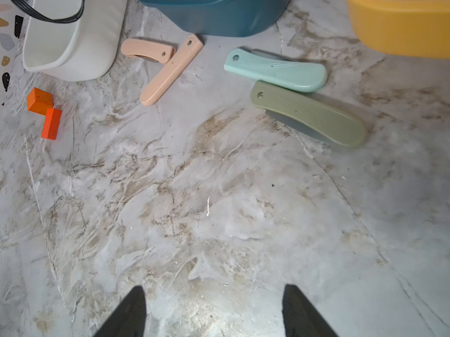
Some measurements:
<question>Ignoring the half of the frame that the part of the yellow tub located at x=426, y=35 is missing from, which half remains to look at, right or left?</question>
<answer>Right</answer>
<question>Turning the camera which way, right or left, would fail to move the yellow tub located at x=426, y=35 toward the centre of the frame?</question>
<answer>Left</answer>
